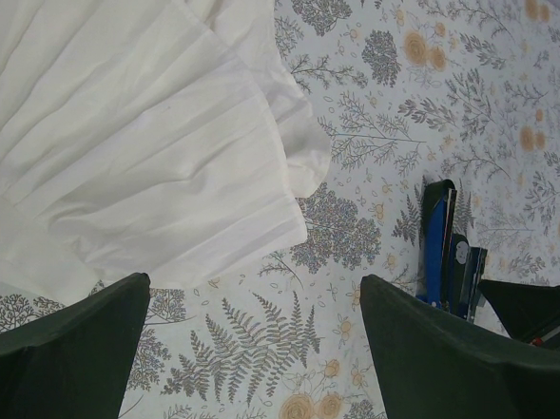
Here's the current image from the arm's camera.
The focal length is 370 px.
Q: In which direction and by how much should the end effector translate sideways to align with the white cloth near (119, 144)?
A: For the white cloth near (119, 144): 9.2 cm to the left.
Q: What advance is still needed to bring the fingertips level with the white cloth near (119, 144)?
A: Looks like 12.4 cm.
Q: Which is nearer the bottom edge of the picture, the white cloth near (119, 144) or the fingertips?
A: The fingertips are closer to the bottom edge than the white cloth near (119, 144).
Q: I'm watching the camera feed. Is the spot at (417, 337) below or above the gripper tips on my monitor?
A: The spot at (417, 337) appears below the gripper tips in the frame.
